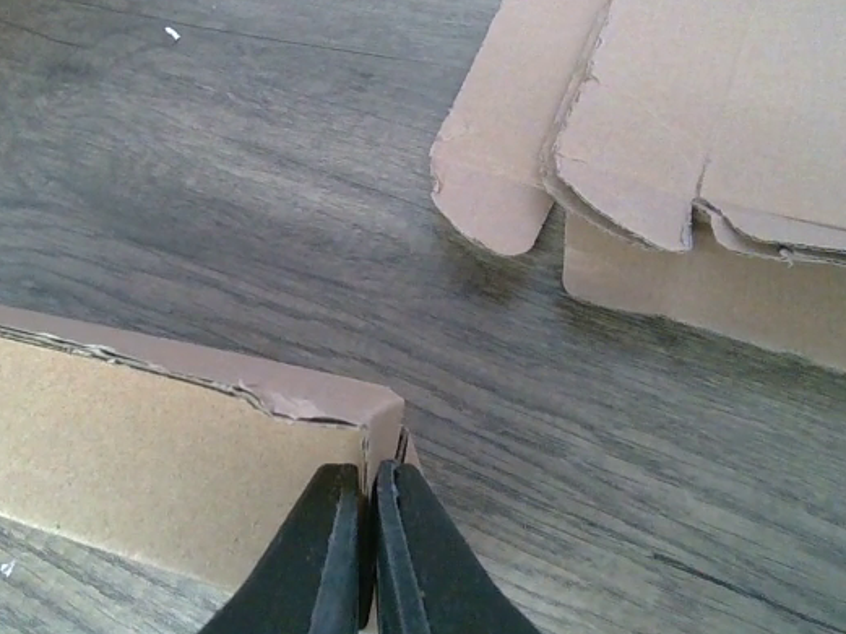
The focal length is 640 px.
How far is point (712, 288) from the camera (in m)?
0.225
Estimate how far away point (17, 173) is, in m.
0.329
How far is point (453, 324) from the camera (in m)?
0.250
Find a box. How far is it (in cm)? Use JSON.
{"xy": [151, 449], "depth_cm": 10.6}
